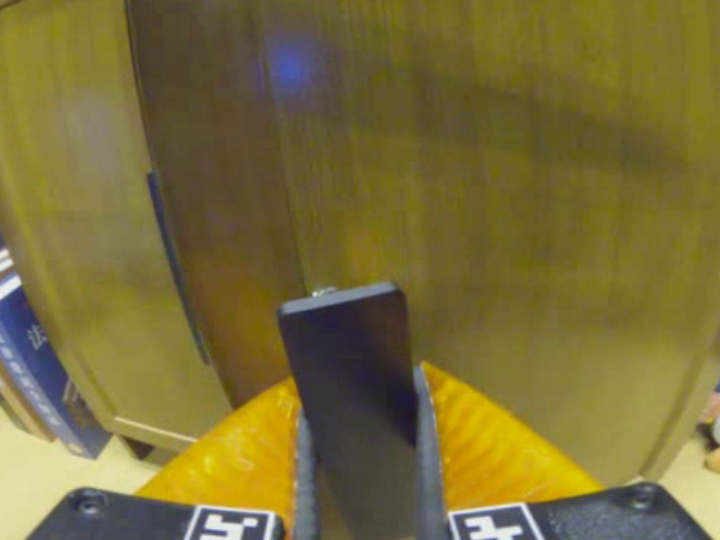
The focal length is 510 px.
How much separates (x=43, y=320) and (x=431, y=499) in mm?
434

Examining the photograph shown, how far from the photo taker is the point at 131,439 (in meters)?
0.51

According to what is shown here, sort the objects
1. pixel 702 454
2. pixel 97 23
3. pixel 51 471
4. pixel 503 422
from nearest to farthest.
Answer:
pixel 503 422 < pixel 97 23 < pixel 702 454 < pixel 51 471

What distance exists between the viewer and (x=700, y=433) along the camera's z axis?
1.506ft

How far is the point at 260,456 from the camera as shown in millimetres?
102

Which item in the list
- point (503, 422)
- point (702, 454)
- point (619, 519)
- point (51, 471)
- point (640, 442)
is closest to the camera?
point (619, 519)

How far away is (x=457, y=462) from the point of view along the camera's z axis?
0.320 ft

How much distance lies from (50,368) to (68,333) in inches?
4.88

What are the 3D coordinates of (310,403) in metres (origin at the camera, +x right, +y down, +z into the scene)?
(-0.012, 0.037, 0.116)

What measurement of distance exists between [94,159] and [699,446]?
0.67 metres

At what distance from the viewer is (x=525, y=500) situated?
8.1cm

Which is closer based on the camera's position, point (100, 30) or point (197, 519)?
point (197, 519)

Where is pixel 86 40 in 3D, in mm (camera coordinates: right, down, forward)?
(-171, -151, 239)

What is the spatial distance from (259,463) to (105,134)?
26.2 cm

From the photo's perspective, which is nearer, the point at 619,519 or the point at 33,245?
the point at 619,519

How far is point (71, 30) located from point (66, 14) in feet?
0.04

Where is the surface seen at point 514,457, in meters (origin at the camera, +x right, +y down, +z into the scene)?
(0.032, 0.047, 0.096)

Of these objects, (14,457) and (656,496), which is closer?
(656,496)

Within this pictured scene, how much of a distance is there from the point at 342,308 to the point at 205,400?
32.7 centimetres

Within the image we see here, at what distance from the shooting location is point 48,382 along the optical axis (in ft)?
1.52

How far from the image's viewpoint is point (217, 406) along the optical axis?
38.9cm

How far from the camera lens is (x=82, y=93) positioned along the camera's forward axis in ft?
0.85

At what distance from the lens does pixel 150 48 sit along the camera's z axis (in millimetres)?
114
